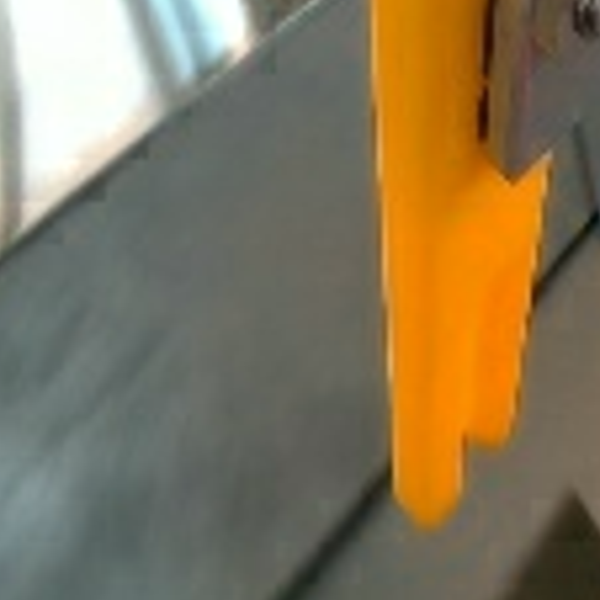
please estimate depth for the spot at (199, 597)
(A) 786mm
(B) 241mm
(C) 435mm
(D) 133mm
C
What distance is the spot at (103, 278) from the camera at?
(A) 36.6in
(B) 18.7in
B
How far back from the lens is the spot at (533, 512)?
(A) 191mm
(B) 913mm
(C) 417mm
C
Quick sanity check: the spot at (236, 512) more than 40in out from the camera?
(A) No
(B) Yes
A
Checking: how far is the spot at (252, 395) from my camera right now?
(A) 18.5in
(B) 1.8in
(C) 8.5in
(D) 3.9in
A
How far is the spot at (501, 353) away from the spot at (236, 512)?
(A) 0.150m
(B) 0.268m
B
